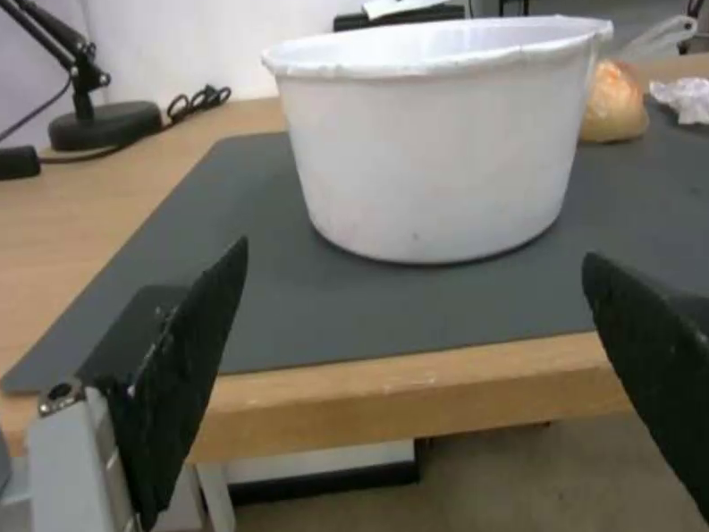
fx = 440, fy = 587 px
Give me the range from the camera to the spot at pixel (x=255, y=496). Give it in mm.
approximately 1134 mm

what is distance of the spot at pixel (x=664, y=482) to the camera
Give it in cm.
approximately 102.3 cm

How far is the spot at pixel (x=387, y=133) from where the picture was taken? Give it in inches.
approximately 9.6 in

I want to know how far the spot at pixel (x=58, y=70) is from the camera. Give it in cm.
approximately 76.6 cm

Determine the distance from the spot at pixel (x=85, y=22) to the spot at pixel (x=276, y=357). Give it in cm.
approximately 76.2 cm

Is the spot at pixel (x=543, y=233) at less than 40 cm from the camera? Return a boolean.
true

